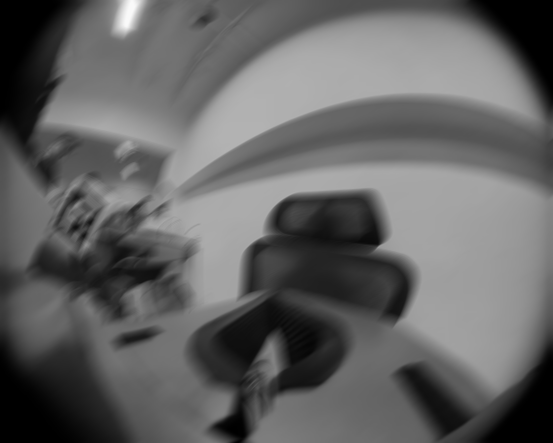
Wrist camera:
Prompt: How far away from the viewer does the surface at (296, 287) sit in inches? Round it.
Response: ~16 inches

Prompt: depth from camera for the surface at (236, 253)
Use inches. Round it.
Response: ~30 inches

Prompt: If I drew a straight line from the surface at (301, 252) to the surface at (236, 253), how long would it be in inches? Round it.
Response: ~19 inches

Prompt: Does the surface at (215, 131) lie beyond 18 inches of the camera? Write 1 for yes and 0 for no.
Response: 1

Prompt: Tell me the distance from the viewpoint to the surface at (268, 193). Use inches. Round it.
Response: ~26 inches

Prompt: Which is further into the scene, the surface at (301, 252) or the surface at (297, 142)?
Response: The surface at (297, 142)

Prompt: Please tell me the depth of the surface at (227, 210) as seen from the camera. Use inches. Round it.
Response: ~33 inches

